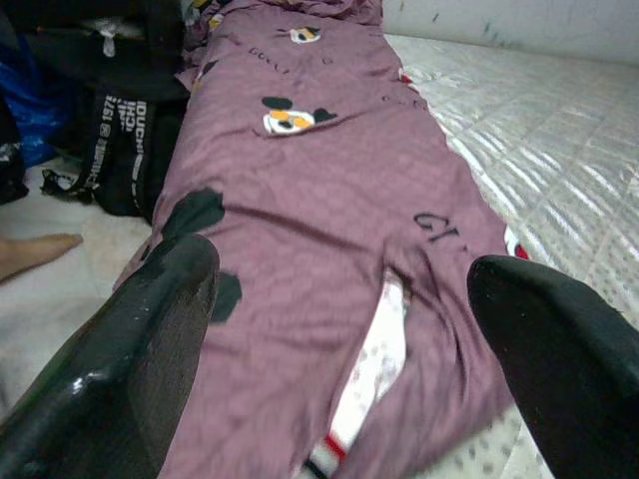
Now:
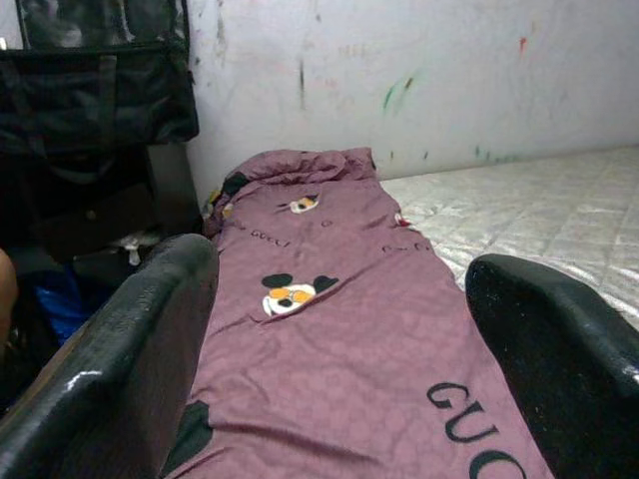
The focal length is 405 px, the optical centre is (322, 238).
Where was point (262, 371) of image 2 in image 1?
[268, 174]
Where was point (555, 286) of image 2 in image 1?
on the gripper
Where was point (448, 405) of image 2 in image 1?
[430, 228]
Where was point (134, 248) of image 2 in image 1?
[110, 36]
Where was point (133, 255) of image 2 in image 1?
[108, 44]
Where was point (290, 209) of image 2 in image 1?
[289, 36]
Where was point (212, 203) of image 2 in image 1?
[198, 8]
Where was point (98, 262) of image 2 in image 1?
[69, 42]
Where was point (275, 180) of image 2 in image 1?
[273, 0]
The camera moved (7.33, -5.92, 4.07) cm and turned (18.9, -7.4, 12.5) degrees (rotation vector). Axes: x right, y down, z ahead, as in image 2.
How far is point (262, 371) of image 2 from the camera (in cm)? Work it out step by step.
Same point in image 1: (268, 174)
Lens distortion: small
Without the rotation = (268, 174) rotated by (-18.9, 7.4, -12.5) degrees = (323, 315)
Shift in x = 323 − 262 = 61 px
Pixels from centre = 323 − 322 = 1 px
Depth = (focal length × move right − pixels from centre × move ahead) / shift = (405 × 7.33 − 1 × 4.07) / 61 = (2968.65 − 4.07) / 61 = 2964.58 / 61 = 48.6 cm
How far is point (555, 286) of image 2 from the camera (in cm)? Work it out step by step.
Same point in image 1: it moves with the camera, so can't triangulate
Estimated depth ≈ 7.3 cm
